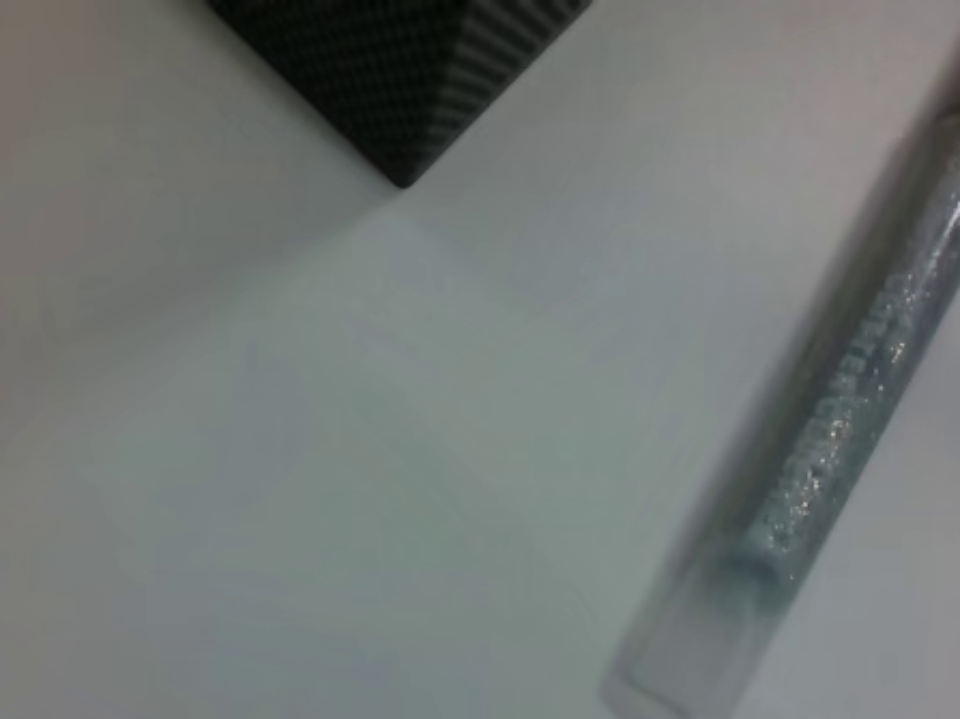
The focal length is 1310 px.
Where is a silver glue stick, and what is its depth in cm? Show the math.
Location: (836, 430)
Opposite edges: (794, 349), (896, 404)
Span in pixels = √((896 − 794)² + (404 − 349)²) = 116 px
Real span ≈ 1.7 cm
Distance from the camera = focal length × real span ÷ span in pixels = 1310 × 1.7 ÷ 116 = 19.2 cm
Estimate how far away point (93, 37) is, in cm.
20.0
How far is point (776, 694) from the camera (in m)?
0.190
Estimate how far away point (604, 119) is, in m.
0.203
